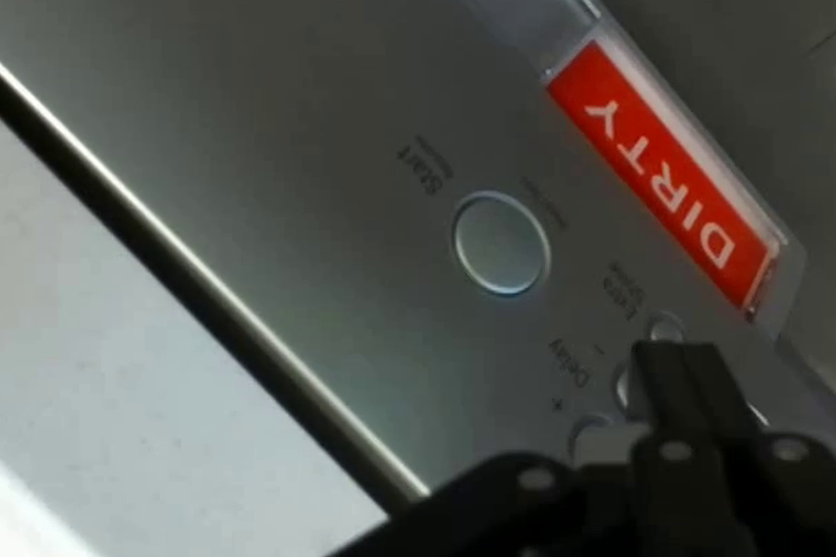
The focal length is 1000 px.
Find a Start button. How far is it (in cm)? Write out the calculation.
Position in the image: (502, 243)
Edges: (459, 204), (537, 282)
Apparent span = √((537 - 459)² + (282 - 204)²) = 110 px
True span ≈ 2.2 cm
Distance from the camera = focal length × true span / apparent span = 1000 × 2.2 / 110 = 20.0 cm
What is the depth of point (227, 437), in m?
0.16
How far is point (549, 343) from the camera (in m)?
0.20
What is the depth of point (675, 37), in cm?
90.2
